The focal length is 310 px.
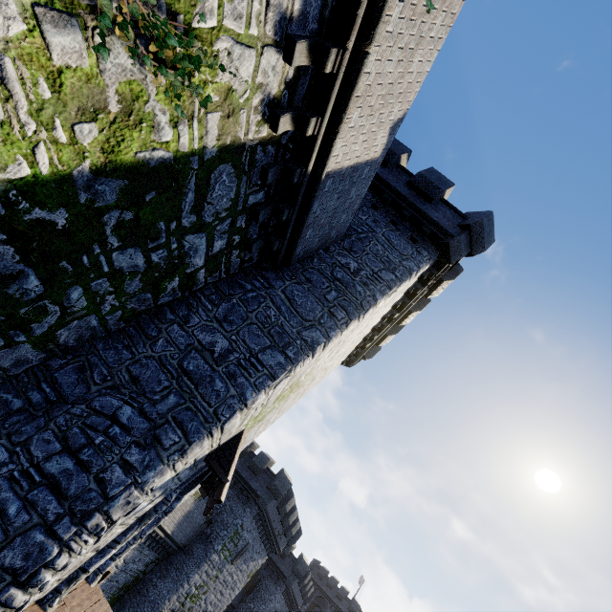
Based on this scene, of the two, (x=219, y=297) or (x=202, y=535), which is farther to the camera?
(x=202, y=535)

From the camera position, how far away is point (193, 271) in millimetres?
6809

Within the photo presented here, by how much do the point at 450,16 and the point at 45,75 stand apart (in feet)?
21.9

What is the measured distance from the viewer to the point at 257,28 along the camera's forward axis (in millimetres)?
3965

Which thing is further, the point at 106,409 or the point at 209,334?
the point at 209,334

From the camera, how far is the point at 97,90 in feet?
10.8

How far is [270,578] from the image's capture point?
124 ft

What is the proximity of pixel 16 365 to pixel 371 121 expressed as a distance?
26.7 feet

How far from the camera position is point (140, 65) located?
3.39 m

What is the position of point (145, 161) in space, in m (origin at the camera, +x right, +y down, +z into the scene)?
(-2.21, -2.00, 4.23)

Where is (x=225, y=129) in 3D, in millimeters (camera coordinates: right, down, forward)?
(-1249, -2727, 4730)

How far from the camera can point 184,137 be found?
171 inches

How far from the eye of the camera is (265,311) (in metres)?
7.80

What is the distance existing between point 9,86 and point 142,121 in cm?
126

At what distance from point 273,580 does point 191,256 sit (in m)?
46.7

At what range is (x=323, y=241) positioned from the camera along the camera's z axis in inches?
370

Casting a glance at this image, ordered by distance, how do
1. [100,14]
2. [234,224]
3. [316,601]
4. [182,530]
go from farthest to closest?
[316,601] > [182,530] > [234,224] > [100,14]

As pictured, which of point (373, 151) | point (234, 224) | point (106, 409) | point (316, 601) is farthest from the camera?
point (316, 601)

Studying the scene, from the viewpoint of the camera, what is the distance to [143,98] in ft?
12.0

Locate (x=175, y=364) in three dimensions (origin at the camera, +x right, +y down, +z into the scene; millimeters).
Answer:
(-2724, 1227, 6387)

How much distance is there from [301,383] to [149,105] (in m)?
8.92

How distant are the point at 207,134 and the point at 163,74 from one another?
1.17 m
